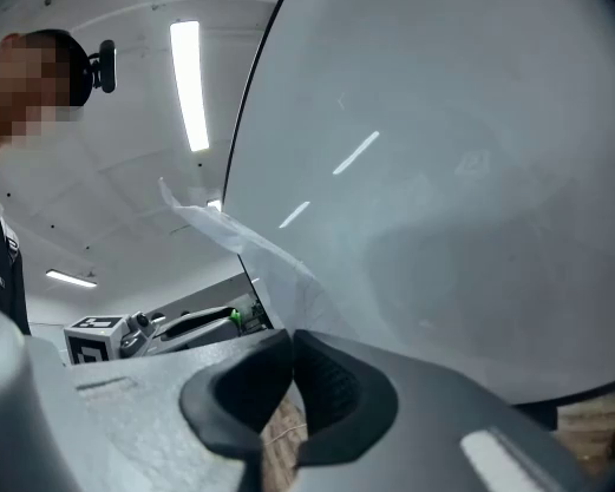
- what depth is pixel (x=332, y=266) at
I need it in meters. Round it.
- 0.37 m
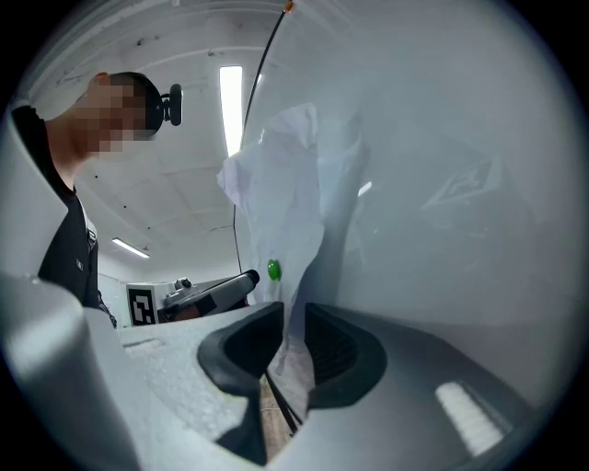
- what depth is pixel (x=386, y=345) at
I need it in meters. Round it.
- 0.07 m
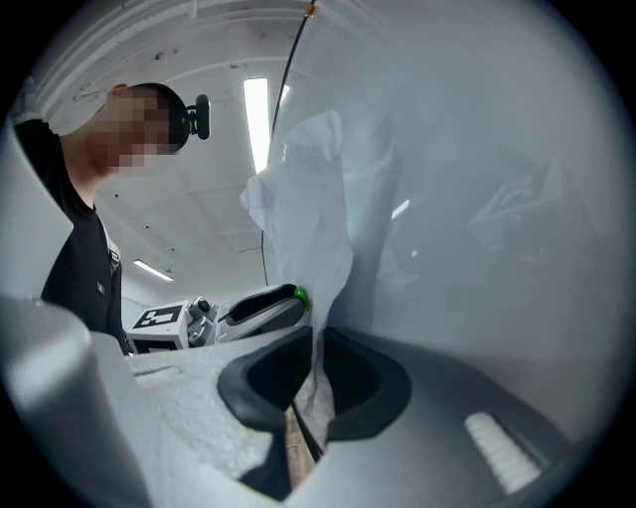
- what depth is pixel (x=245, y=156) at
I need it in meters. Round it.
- 2.21 m
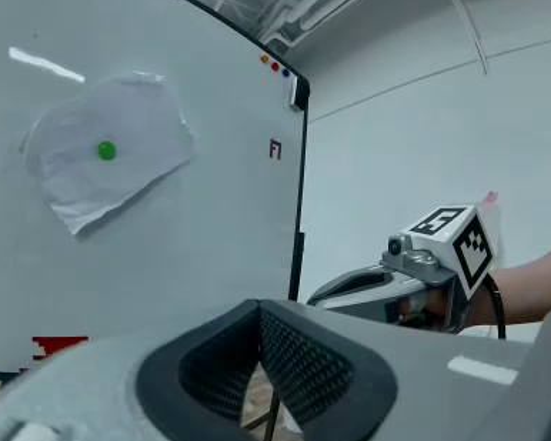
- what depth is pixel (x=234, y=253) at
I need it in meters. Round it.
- 0.56 m
